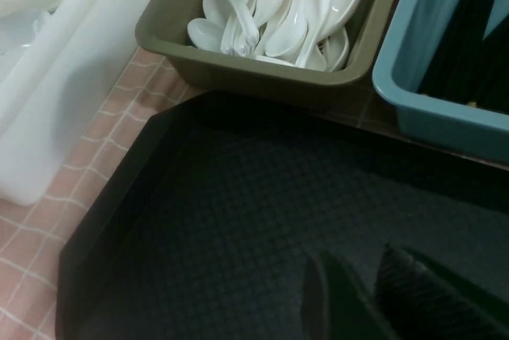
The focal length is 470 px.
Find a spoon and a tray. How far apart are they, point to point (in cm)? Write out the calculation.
Spoon: at (204, 31), depth ~ 53.4 cm
Tray: at (251, 184), depth ~ 46.3 cm
Offset across the image ~ 17.4 cm
Depth offset = 53.4 - 46.3 = 7.1 cm
Total distance = sqrt(offset across the image**2 + depth offset**2) = sqrt(17.4**2 + 7.1**2) = 18.8 cm
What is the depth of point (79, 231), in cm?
45.8
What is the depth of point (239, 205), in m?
0.45
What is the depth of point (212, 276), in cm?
42.4
